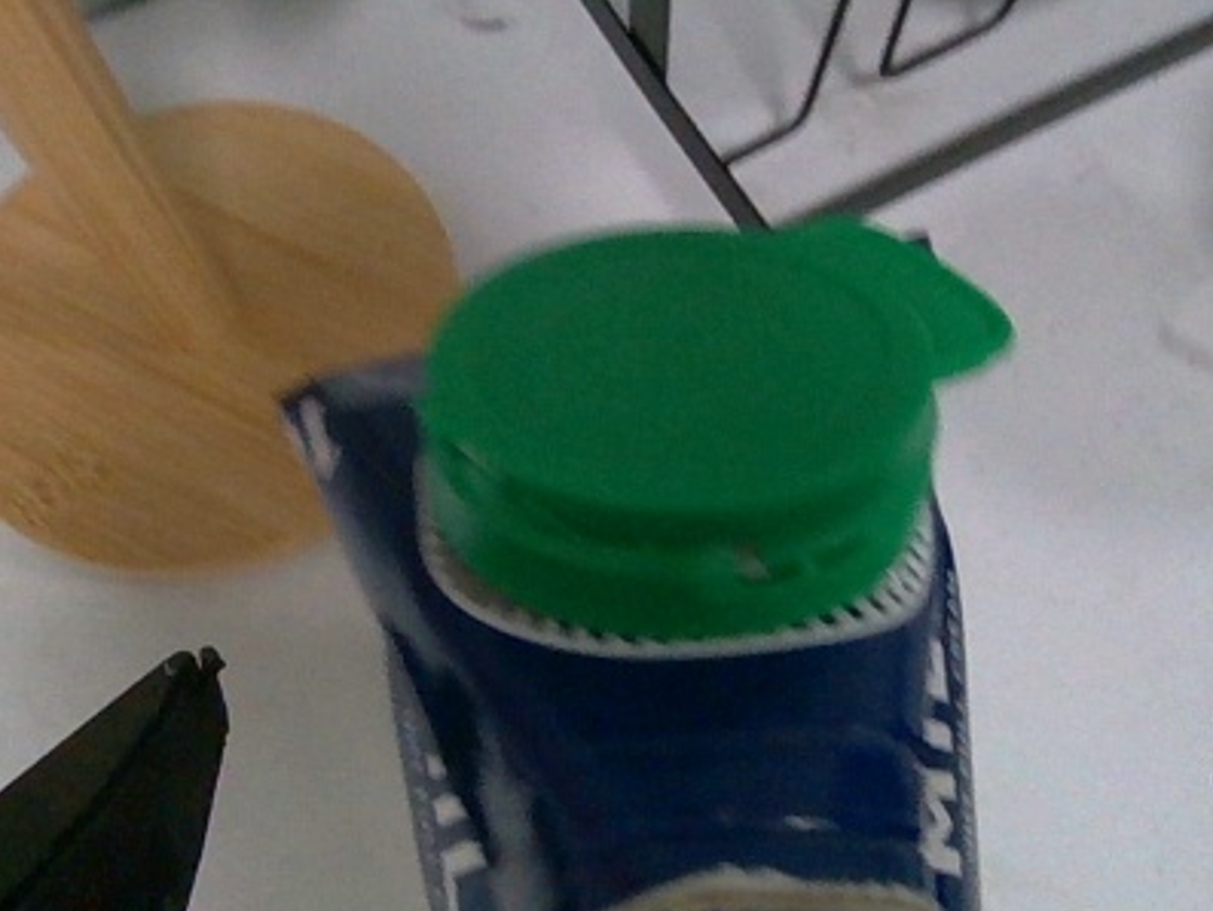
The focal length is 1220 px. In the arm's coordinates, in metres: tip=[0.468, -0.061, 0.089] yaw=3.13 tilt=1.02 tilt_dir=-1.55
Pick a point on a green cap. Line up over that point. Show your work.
Green cap: pixel (682, 420)
Going straight down, the gripper lands at: (692, 664)
Gap right in the image: about -0.003 m
Gap up in the image: about 0.003 m
Image right, in the arm's axes = (cos(yaw), sin(yaw)) = (cos(3.13), sin(3.13)) = (-1.000, 0.012)
Image up, in the arm's axes = (-sin(yaw), cos(yaw)) = (-0.012, -1.000)
Move = gap right * image right + gap up * image up = -0.003 * (-1.000, 0.012) + 0.003 * (-0.012, -1.000) = (0.003, -0.003) m
Target = tip + move = (0.468, -0.061) + (0.003, -0.003) = (0.471, -0.064) m
Distance to move = sqrt(0.003^2 + (-0.003)^2) = 0.004 m
Already lined up (within 0.02 m)? 0.004 < 0.02, so yes
